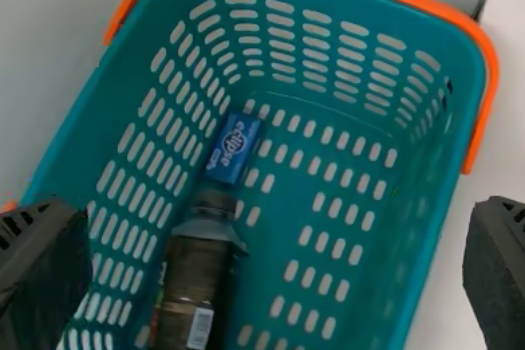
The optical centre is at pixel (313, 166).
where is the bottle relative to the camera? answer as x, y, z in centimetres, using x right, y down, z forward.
(-9.5, 7.1, 45.7)
